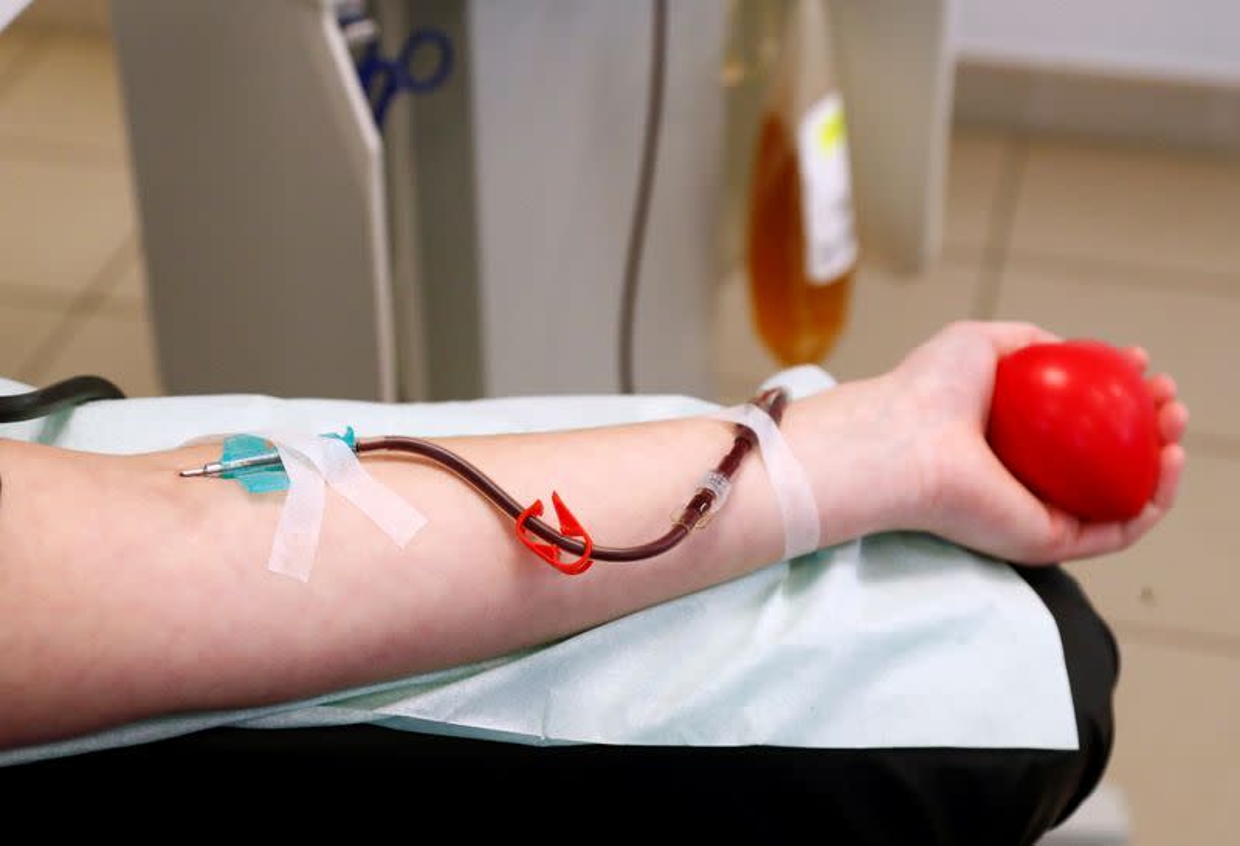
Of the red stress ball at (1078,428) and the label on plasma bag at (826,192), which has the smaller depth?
The red stress ball
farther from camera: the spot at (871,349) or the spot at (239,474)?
The spot at (871,349)
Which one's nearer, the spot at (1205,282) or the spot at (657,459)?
The spot at (657,459)
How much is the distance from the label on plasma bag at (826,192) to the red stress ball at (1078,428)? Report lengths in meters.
0.521 m
